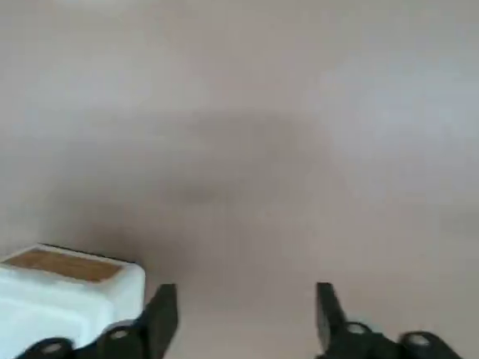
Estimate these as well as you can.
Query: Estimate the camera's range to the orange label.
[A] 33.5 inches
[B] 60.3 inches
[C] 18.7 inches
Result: [C]
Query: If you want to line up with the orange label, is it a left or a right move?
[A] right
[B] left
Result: [B]
